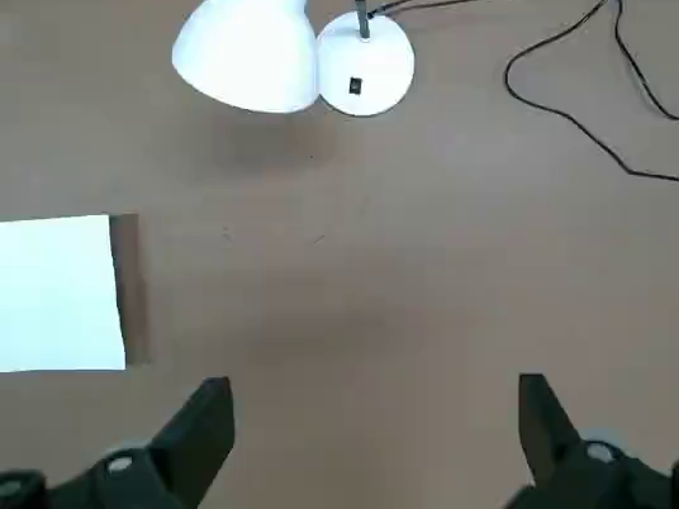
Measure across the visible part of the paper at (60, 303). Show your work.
Real span ≈ 21.1 cm
Endpoints: (59, 219), (62, 368)
Span in the image = √((62 - 59)² + (368 - 219)²) = 149 px
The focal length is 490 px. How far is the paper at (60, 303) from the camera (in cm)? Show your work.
Distance = focal length · real span / span in the image = 490 · 21.1 / 149 = 69.4 cm
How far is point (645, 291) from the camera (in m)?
0.681
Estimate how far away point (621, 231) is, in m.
0.680
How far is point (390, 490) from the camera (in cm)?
69.2
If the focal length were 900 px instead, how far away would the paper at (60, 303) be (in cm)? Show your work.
Distance = focal length · real span / span in the image = 900 · 21.1 / 149 = 127.4 cm
